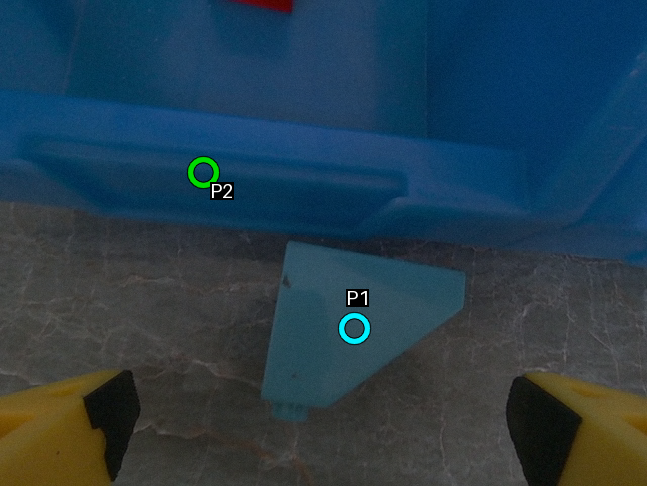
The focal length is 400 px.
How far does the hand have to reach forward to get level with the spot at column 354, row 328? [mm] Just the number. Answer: 10
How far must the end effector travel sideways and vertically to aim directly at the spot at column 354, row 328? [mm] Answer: right 7 and up 11
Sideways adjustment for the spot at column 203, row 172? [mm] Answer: left 25
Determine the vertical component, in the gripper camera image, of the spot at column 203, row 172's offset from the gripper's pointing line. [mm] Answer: up 50
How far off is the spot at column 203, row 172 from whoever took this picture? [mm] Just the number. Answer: 81
